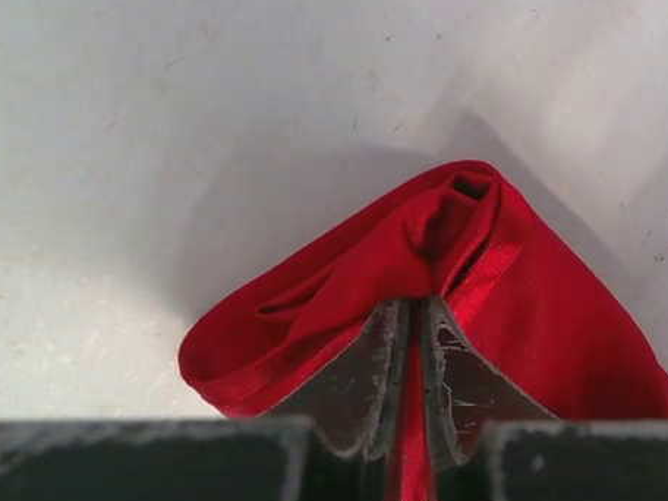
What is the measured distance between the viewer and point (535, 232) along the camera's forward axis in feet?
0.50

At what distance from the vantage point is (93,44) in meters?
0.11

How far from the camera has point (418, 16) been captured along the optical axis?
0.420ft

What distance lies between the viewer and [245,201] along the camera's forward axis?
0.14 m

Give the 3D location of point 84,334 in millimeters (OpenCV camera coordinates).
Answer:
(-51, 17, 139)

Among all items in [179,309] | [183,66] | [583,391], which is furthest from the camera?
[583,391]

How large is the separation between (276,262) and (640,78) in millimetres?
104

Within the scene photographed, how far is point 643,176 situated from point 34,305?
0.15m

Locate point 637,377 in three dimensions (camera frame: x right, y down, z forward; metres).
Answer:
(0.089, 0.037, 0.174)

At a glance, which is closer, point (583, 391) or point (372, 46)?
point (372, 46)

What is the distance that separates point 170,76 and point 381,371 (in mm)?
67

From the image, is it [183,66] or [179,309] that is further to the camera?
[179,309]

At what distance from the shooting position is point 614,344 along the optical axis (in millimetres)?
169

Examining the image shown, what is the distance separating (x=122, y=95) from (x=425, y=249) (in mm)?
70

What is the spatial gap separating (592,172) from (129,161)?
115 mm

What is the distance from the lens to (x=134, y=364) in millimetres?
146

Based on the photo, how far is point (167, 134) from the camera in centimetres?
12.4

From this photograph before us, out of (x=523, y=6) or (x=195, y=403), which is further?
(x=195, y=403)

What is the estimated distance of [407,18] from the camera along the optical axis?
0.13m

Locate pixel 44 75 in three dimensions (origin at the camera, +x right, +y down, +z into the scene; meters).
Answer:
(-0.049, -0.030, 0.114)

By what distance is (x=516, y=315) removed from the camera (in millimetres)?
157

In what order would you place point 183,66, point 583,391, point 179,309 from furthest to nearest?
point 583,391 → point 179,309 → point 183,66
